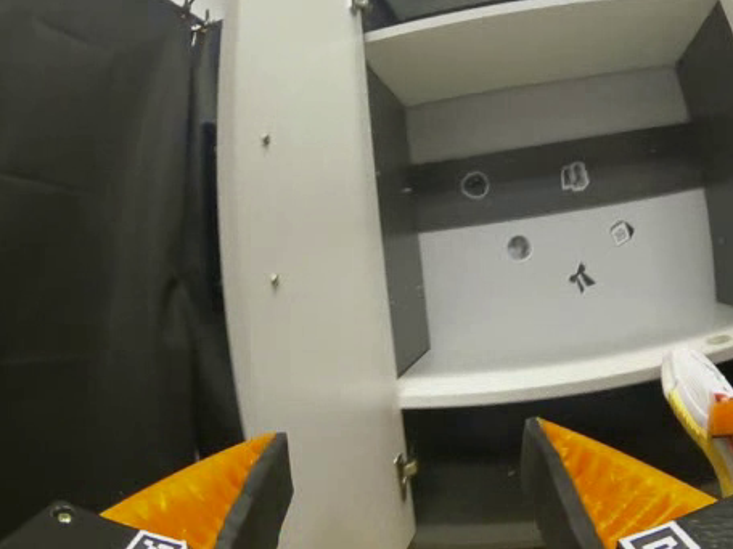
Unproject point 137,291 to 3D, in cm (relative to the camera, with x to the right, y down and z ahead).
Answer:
(-53.4, 6.2, 112.0)

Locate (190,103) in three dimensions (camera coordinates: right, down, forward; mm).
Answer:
(-426, -443, 1101)

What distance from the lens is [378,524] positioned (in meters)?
0.436

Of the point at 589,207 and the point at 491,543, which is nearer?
the point at 491,543

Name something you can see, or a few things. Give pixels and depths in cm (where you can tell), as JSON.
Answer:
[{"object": "lifted shoe", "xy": [695, 389]}, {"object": "dark bottom shelf", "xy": [486, 496]}, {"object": "open cabinet", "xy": [566, 135], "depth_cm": 65.2}]

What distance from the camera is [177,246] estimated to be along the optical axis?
1.079m

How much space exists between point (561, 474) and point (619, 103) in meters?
0.671

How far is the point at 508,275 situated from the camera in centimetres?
68.6

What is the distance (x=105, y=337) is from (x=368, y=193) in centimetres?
94.1

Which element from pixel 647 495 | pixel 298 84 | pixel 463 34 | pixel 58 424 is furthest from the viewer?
pixel 58 424

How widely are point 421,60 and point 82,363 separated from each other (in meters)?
1.080

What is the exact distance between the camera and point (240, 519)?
0.111 meters

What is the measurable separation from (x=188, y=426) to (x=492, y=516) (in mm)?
782

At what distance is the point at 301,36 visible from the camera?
39.7cm

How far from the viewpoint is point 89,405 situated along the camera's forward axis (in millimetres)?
1098

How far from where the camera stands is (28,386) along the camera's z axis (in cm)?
96.1

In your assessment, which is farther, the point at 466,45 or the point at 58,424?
the point at 58,424

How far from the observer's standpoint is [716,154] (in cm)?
53.7
